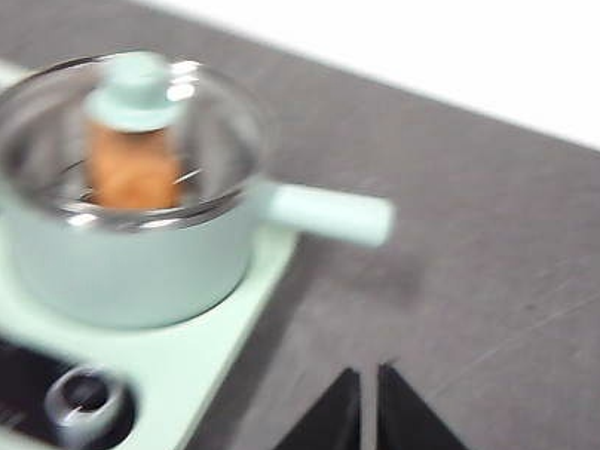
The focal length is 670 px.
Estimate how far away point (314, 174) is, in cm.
63.6
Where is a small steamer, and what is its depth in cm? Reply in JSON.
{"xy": [122, 263], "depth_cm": 35.8}
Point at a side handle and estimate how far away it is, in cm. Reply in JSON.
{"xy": [331, 216], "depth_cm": 42.0}
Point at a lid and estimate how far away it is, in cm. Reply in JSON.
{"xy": [134, 100], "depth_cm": 36.5}
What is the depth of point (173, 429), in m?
0.36
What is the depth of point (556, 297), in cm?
57.8
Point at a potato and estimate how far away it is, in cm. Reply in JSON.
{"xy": [131, 173], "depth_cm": 38.6}
